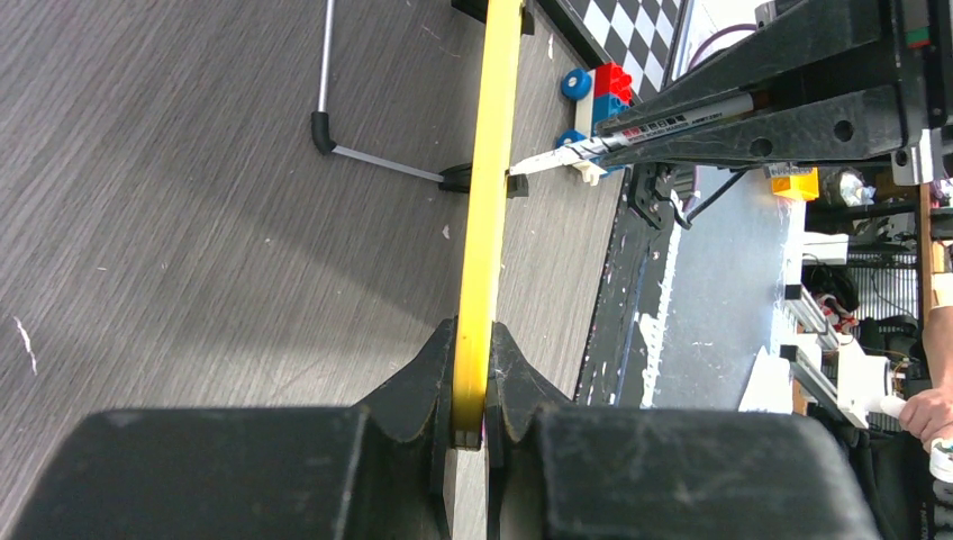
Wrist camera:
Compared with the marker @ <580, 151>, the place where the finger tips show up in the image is lower.
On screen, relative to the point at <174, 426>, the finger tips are higher.
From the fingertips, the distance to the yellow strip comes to 0.077 metres.
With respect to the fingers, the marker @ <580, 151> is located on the right.
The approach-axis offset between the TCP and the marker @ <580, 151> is 0.126 metres.
